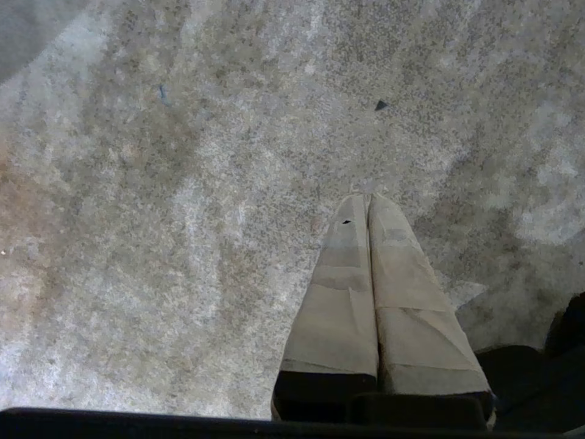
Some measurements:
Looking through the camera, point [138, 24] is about 0.46 meters away.
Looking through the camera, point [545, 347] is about 0.50 meters away.
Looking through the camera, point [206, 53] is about 0.46 meters away.
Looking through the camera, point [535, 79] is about 0.42 meters away.
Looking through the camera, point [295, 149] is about 0.47 meters away.
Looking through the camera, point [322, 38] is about 0.44 meters away.
